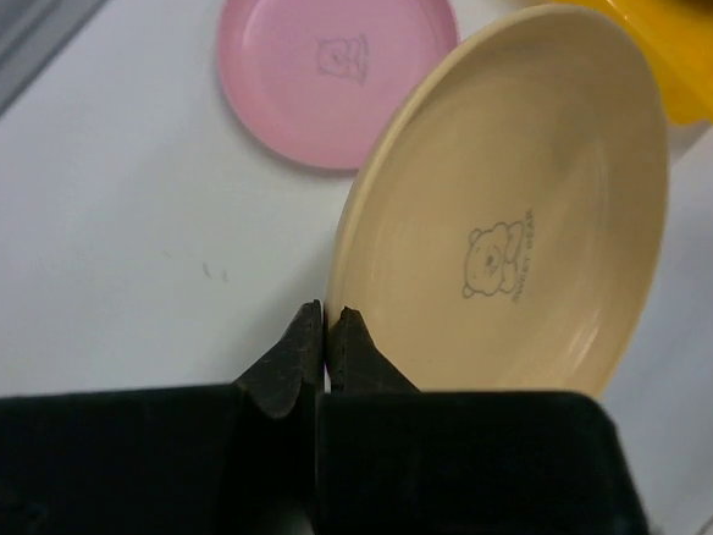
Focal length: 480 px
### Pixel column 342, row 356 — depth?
10 cm

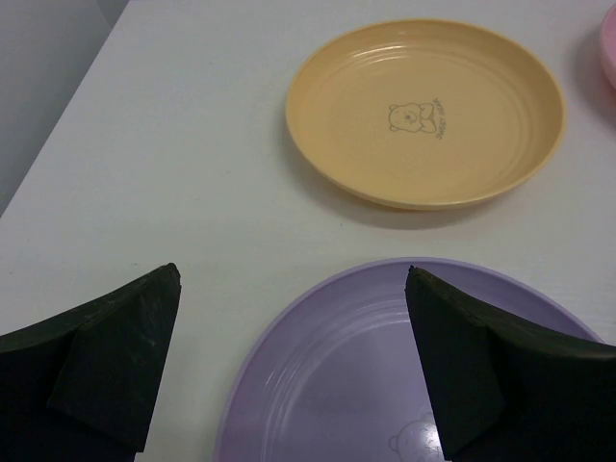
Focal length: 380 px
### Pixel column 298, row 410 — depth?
19 cm

